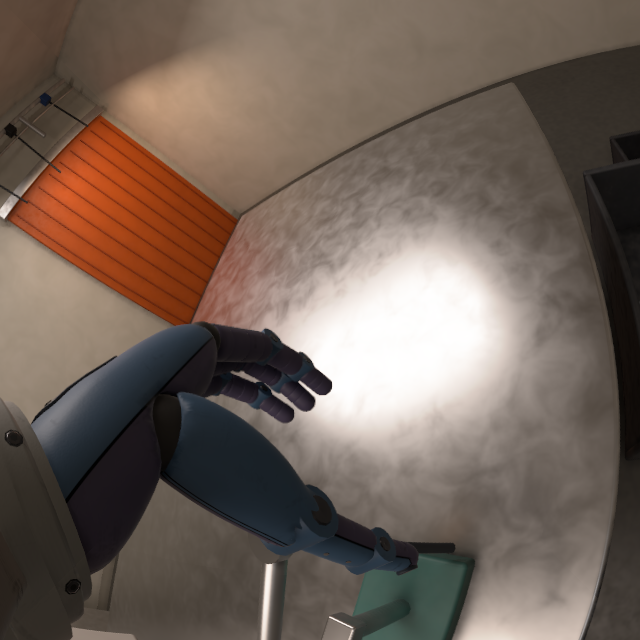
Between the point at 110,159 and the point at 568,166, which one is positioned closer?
the point at 568,166

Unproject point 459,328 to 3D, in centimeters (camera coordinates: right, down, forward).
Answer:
(19.7, 1.2, 43.1)

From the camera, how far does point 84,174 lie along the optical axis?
280.2 centimetres

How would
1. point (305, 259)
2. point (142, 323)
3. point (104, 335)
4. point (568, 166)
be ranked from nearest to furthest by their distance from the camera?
1. point (305, 259)
2. point (568, 166)
3. point (104, 335)
4. point (142, 323)

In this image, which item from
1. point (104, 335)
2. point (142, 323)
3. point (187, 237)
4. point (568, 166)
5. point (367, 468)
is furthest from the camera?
point (187, 237)

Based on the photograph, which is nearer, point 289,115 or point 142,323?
point 289,115

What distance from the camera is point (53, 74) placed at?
2352 millimetres

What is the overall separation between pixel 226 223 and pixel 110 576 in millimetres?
4783

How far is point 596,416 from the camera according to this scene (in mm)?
251

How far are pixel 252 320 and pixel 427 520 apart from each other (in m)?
0.643

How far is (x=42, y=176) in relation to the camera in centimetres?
241.2

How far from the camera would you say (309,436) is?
20.42 inches

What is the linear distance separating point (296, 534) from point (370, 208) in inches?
28.76

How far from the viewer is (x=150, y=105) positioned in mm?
2937

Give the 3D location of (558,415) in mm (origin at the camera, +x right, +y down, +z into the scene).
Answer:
(265, 106, 284)

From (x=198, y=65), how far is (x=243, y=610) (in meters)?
3.884

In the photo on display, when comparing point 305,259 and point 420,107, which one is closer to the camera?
point 305,259

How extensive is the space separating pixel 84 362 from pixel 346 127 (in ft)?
11.914

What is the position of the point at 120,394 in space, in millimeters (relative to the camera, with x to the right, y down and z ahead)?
(-49, 18, 69)

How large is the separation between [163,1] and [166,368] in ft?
12.244

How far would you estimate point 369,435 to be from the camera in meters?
0.445

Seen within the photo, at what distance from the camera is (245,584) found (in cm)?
43.0

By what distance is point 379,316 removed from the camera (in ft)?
1.795
